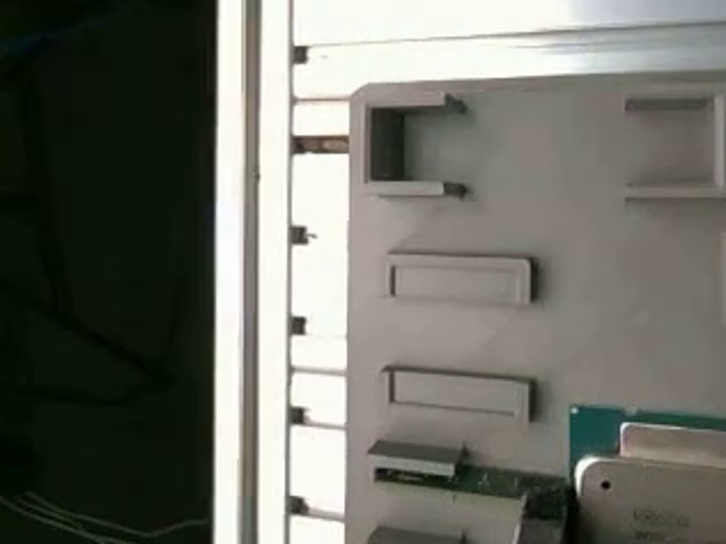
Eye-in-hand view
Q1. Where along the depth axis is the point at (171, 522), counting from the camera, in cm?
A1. 127.8 cm.

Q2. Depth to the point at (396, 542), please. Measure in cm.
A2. 35.5 cm.

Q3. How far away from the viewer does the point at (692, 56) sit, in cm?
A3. 34.1 cm.

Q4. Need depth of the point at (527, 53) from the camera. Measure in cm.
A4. 35.2 cm.

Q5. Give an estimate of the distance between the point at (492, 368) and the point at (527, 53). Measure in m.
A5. 0.119 m.

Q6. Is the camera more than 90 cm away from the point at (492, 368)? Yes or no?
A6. No.

